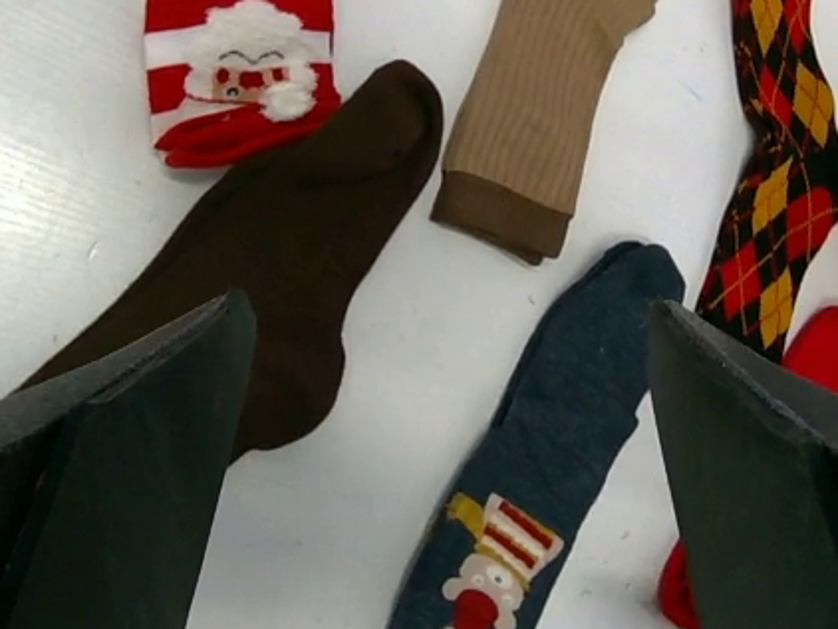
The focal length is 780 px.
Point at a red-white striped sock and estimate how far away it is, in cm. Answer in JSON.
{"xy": [239, 10], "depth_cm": 32.6}
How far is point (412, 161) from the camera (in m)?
0.372
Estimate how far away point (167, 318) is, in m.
0.316
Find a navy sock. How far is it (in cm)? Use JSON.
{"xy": [495, 546], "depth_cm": 38.6}
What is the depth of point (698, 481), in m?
0.115
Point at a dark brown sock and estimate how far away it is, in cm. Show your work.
Location: (296, 219)
Edge pixels: (196, 204), (340, 341)
Apparent span = √((340 − 196)² + (341 − 204)²) = 199 px
Real span ≈ 8.5 cm
Depth = focal length × real span / apparent span = 780 × 8.5 / 199 = 33.3 cm
